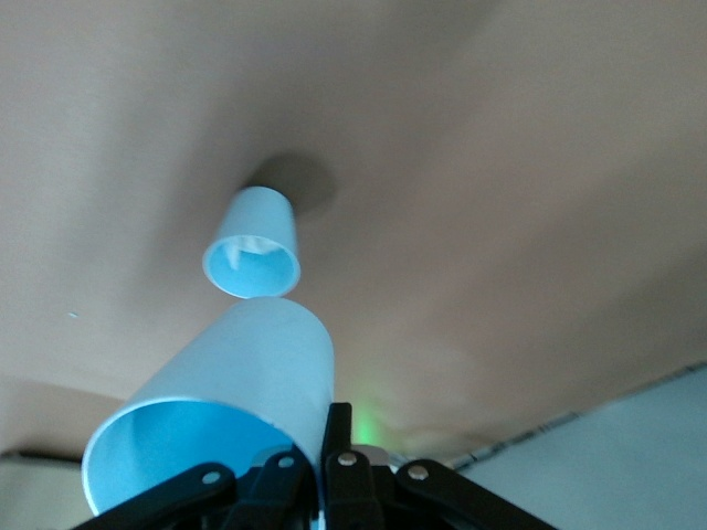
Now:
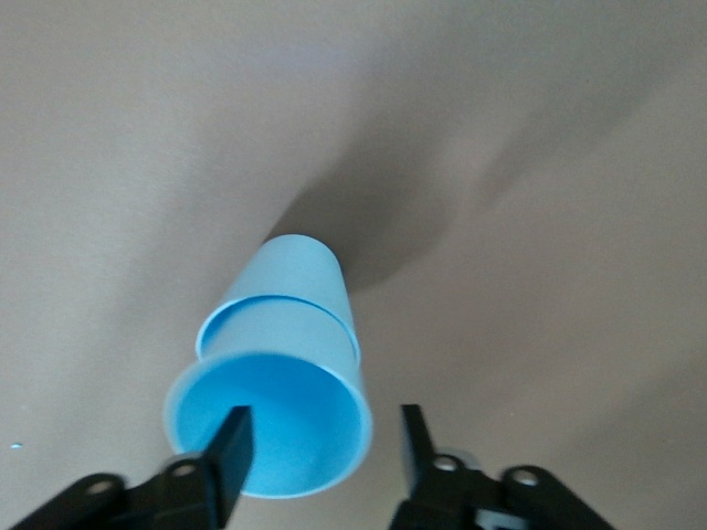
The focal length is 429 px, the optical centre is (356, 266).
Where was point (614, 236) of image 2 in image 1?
[468, 188]
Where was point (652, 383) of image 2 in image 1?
[498, 277]
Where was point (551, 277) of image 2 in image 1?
[429, 212]
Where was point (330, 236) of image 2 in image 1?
[284, 185]
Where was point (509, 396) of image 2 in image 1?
[406, 284]
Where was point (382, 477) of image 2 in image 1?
hidden
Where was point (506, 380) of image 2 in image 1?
[403, 274]
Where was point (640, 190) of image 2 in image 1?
[482, 162]
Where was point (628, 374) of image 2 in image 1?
[482, 271]
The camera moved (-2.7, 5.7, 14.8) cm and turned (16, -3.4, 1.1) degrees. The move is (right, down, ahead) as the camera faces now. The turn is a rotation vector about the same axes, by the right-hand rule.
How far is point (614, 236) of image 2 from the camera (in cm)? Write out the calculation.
In image 1: (468, 188)
Lens distortion: small
With the camera's turn undone = (468, 188) rotated by (-16, 3.4, -1.1) degrees = (494, 306)
Shift in x = 494 − 614 = -120 px
Pixels from centre = 494 − 356 = 138 px
Depth = (focal length × move right − pixels from centre × move ahead) ÷ shift = (429 × (-2.7) − 138 × 14.8) ÷ (-120) = (-1158.3 − 2042.4) ÷ (-120) = -3200.7 ÷ (-120) = 26.7 cm
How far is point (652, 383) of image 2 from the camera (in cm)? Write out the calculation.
In image 1: (498, 277)
Lens distortion: small
With the camera's turn undone = (498, 277) rotated by (-16, 3.4, -1.1) degrees = (536, 399)
Shift in x = 536 − 652 = -116 px
Pixels from centre = 536 − 356 = 180 px
Depth = (focal length × move right − pixels from centre × move ahead) ÷ shift = (429 × (-2.7) − 180 × 14.8) ÷ (-116) = (-1158.3 − 2664) ÷ (-116) = -3822.3 ÷ (-116) = 33.0 cm
